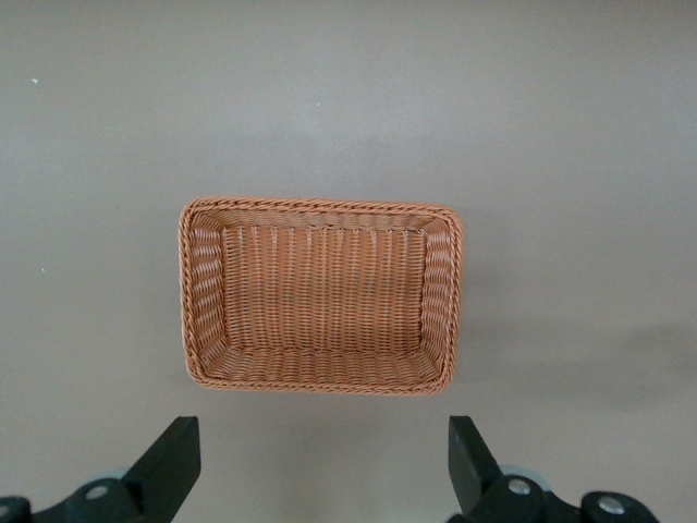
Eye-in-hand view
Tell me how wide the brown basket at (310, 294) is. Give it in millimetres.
Probably around 240 millimetres.
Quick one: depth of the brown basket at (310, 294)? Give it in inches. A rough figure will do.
Around 23 inches.
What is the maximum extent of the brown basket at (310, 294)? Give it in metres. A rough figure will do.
Approximately 0.34 metres.
